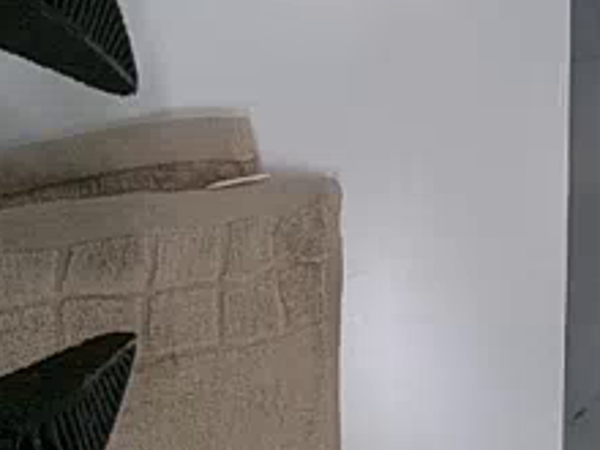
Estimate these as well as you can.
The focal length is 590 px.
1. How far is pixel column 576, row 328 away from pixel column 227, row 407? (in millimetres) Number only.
1946
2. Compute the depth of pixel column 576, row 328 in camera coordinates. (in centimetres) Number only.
192.9
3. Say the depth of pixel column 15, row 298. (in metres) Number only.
0.212
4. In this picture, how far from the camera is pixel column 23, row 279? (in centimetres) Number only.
21.2
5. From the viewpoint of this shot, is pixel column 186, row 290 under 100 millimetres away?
No
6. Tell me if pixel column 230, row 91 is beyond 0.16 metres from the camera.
Yes
